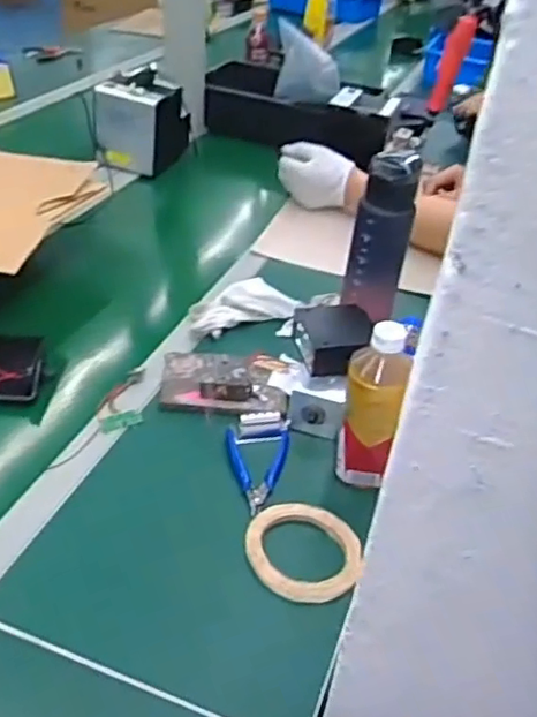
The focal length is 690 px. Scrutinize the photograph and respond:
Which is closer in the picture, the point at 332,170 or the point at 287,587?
the point at 287,587

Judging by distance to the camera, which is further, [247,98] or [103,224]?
[247,98]

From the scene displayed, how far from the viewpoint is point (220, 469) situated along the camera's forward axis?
733 millimetres

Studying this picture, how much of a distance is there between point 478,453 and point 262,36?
1.64 meters

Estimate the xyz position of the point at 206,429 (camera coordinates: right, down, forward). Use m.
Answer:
(-0.070, 0.080, 0.774)

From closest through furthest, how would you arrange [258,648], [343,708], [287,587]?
[343,708]
[287,587]
[258,648]

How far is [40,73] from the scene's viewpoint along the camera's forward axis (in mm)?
1907

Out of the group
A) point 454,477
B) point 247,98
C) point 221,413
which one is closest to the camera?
point 454,477

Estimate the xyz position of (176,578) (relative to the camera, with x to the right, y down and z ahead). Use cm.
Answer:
(-9.4, 22.6, 69.7)

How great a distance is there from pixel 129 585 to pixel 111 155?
35.58 inches

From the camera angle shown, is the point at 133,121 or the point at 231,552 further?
the point at 133,121

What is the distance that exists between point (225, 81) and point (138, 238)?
594 mm

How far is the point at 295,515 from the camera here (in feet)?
2.23

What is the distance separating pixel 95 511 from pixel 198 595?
0.14 metres

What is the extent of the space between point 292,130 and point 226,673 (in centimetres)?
110.7

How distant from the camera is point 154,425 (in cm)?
78.1

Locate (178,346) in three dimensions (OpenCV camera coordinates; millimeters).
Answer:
(-120, -15, 912)

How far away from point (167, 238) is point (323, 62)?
470mm

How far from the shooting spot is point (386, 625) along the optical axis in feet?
1.40

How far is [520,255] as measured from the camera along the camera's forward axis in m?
0.27

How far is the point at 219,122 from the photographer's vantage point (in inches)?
62.37

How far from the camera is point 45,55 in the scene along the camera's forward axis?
1918 millimetres

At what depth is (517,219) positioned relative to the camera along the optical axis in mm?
265
